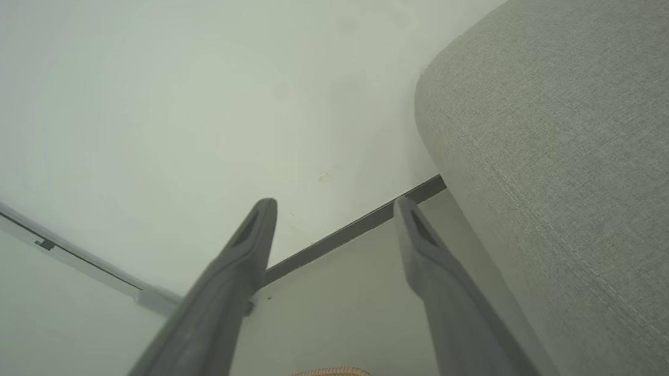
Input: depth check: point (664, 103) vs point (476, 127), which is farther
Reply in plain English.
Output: Between point (664, 103) and point (476, 127), the more distant from the lens is point (476, 127).
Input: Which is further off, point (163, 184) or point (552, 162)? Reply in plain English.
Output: Of point (163, 184) and point (552, 162), the more distant from the viewpoint is point (163, 184).
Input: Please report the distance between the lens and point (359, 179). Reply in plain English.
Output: Relative to the camera, point (359, 179) sits at a depth of 26.9 inches.
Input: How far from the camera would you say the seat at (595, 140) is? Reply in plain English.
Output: From where the picture was taken, the seat at (595, 140) is about 7.6 inches away.
